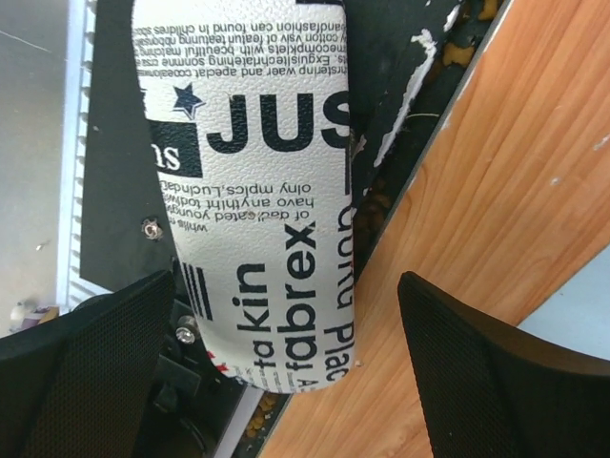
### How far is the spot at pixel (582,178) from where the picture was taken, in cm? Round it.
13

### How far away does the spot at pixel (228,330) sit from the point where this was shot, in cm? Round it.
15

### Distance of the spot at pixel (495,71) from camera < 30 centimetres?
Yes

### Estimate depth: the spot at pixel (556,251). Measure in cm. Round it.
14

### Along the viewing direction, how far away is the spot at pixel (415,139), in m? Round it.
0.14

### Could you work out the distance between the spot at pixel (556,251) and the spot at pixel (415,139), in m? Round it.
0.06

